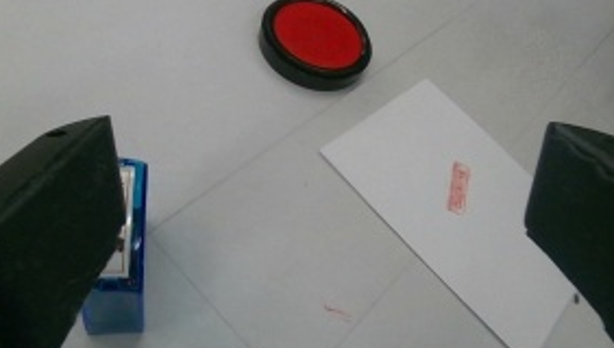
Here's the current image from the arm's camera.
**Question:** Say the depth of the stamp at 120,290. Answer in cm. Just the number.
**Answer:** 14.6

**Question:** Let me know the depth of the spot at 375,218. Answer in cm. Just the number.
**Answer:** 24.4

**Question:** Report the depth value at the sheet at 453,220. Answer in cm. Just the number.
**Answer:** 25.9

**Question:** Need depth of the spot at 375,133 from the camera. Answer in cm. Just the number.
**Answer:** 27.4

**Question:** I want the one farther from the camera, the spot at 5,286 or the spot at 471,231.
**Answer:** spot at 471,231

